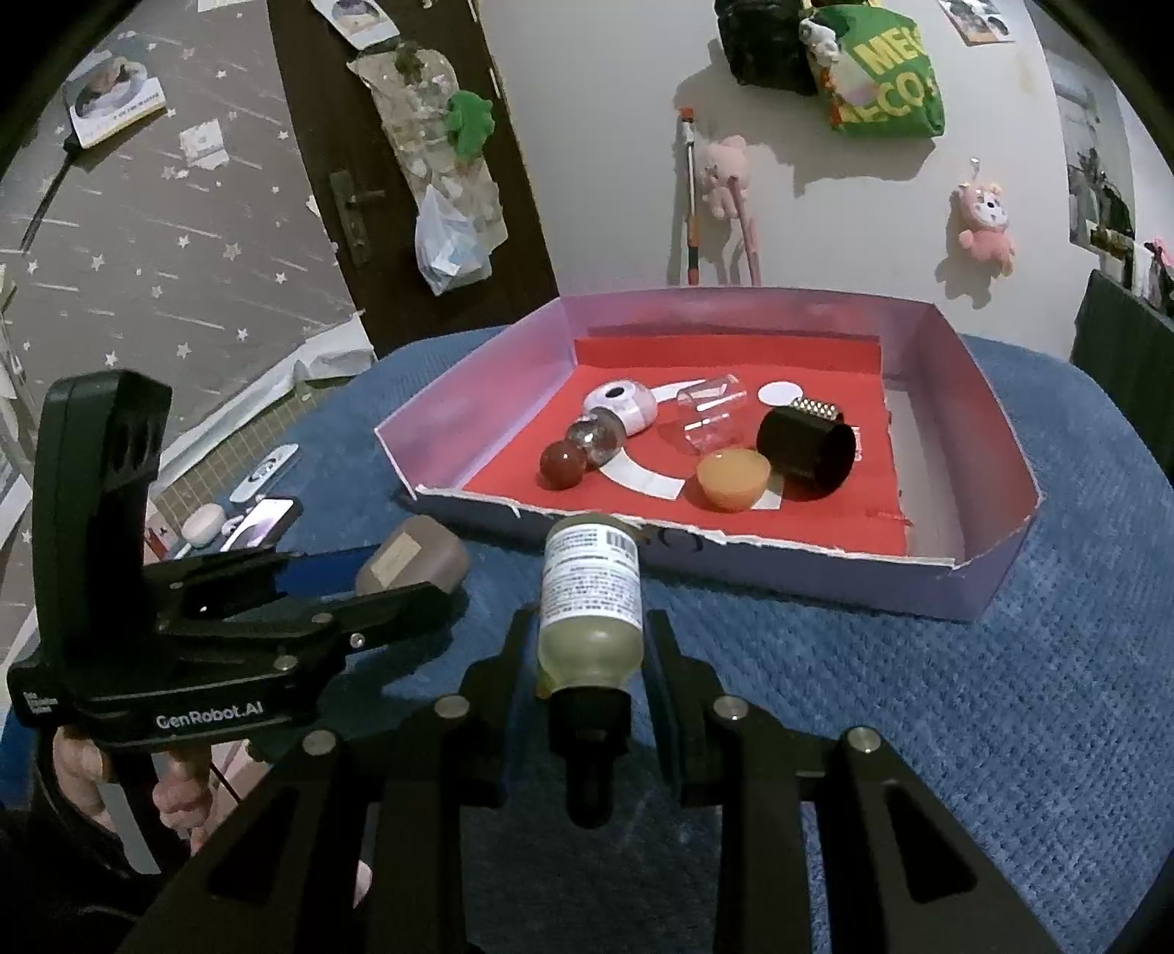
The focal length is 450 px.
If you edit the photo so the black cylinder located at column 813, row 448 and the red ball trade places, would the black cylinder located at column 813, row 448 then be on the left or right of the red ball? left
If this image were projected onto a thin translucent screen, which side of the black cylinder located at column 813, row 448 would the red ball seem to be on, right or left, to someone standing beside the projector? left
